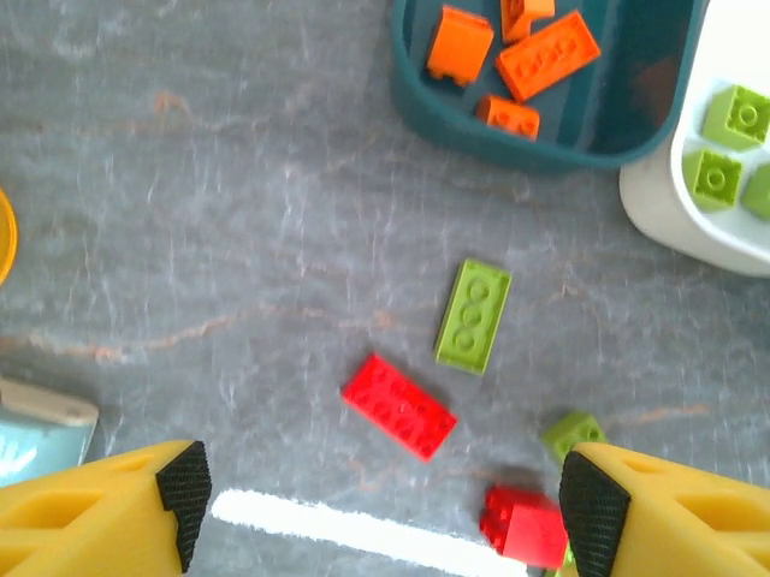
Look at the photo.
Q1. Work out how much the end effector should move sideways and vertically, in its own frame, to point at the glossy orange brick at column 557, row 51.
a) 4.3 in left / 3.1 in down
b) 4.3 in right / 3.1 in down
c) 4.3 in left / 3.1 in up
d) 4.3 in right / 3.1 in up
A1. d)

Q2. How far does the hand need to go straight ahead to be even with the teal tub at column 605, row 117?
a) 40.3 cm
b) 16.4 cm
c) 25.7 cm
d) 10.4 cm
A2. c)

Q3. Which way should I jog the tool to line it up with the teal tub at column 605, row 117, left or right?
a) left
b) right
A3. b)

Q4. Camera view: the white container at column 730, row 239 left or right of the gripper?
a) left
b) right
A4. b)

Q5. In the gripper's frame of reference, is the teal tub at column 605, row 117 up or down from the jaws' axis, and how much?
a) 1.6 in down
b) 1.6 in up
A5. b)

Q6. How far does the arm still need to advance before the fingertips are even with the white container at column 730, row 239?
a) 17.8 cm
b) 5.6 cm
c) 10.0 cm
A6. a)

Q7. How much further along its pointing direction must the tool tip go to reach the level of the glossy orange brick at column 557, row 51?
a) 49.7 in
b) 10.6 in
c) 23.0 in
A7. b)

